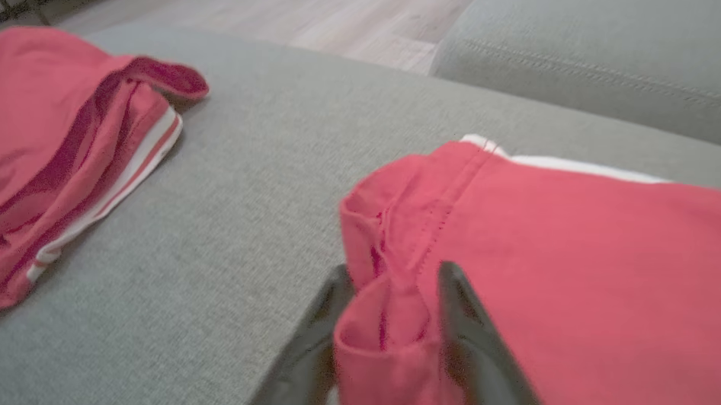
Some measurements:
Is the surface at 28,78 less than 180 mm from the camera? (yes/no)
No.
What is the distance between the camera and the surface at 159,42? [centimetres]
Approx. 40.6 cm.
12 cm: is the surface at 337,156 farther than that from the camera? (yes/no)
Yes.
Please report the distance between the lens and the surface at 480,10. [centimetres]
Approx. 45.8 cm.
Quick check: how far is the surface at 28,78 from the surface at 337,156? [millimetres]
Approx. 221 mm.
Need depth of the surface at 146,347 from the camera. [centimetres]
Approx. 16.1 cm.
